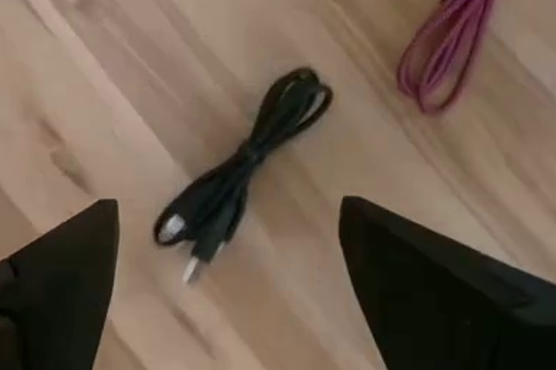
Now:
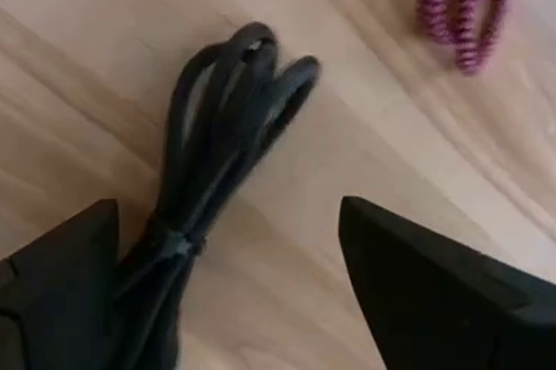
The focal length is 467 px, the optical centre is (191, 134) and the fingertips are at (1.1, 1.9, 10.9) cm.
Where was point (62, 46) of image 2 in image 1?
[216, 53]
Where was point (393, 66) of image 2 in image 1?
[391, 107]
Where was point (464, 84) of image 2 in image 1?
[435, 123]
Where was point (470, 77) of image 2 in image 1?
[439, 120]
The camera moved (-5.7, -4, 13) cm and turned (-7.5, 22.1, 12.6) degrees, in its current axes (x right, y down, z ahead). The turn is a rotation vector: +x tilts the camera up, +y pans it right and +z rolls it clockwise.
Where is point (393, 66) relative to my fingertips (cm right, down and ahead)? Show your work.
Match in image 1: (391, 107)
Lens distortion: small
Without the rotation = (391, 107) rotated by (7.5, -22.1, -12.6) degrees = (186, 28)
Disparity in x = 186 − 393 = -207 px
Pixels from centre = 186 − 191 = -5 px
Depth = (focal length × move right − pixels from centre × move ahead) ÷ disparity = (467 × (-5.7) − (-5) × 13) ÷ (-207) = (-2661.9 − (-65)) ÷ (-207) = -2596.9 ÷ (-207) = 12.5 cm
Right of the camera = (x − centre x) × depth ÷ focal length = (393 − 191) × 12.5 ÷ 467 = 5.4 cm
Down from the camera = (y − centre y) × depth ÷ focal length = (66 − 134) × 12.5 ÷ 467 = -1.8 cm
Offset = (right, down, depth) − fingertips = (5.4, -1.8, 12.5) − (1.1, 1.9, 10.9) = (4.3, -3.7, 1.6) cm
Would the fingertips close on that exact spot? no
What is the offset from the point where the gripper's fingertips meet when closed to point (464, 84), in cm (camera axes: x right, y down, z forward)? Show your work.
Match in image 1: (435, 123)
Lens distortion: small
Without the rotation = (435, 123) rotated by (7.5, -22.1, -12.6) degrees = (225, 36)
Disparity in x = 225 − 464 = -239 px
Pixels from centre = 225 − 191 = 34 px
Depth = (focal length × move right − pixels from centre × move ahead) ÷ disparity = (467 × (-5.7) − 34 × 13) ÷ (-239) = (-2661.9 − 442) ÷ (-239) = -3103.9 ÷ (-239) = 13.0 cm
Right of the camera = (x − centre x) × depth ÷ focal length = (464 − 191) × 13.0 ÷ 467 = 7.6 cm
Down from the camera = (y − centre y) × depth ÷ focal length = (84 − 134) × 13.0 ÷ 467 = -1.4 cm
Offset = (right, down, depth) − fingertips = (7.6, -1.4, 13.0) − (1.1, 1.9, 10.9) = (6.5, -3.3, 2.1) cm
Would the fingertips close on that exact spot? no
